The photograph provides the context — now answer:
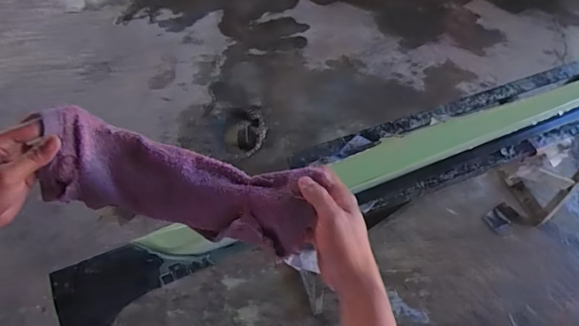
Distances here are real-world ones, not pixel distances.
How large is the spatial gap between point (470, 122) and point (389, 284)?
2.544 ft

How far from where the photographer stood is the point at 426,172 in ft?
3.124

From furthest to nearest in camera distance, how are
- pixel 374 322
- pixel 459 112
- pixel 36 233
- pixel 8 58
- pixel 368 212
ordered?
pixel 8 58 → pixel 36 233 → pixel 459 112 → pixel 368 212 → pixel 374 322

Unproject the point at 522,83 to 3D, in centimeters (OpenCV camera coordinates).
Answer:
(61.7, -21.1, 111.6)

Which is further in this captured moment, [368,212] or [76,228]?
[76,228]

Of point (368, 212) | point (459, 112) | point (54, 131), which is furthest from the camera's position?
point (459, 112)

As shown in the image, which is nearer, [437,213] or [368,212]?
[368,212]

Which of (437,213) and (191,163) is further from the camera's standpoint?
(437,213)

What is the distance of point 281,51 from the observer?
225.7cm

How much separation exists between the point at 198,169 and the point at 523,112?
0.873m

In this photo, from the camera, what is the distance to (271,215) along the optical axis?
0.456m

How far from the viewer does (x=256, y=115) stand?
1.997 metres

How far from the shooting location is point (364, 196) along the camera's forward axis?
3.010ft

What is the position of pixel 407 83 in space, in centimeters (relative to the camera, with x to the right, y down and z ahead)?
(58.5, -39.0, 207.7)

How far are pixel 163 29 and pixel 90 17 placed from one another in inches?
16.62

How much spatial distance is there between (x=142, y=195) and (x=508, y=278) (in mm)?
1475

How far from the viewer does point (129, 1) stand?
2460 mm

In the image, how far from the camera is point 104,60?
7.201 feet

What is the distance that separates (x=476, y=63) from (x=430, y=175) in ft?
4.692

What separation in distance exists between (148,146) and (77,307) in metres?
0.489

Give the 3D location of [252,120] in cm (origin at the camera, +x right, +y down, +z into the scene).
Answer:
(-17.5, -20.1, 199.8)

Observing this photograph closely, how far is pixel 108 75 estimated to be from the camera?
7.036 feet

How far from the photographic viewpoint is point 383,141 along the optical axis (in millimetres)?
1020
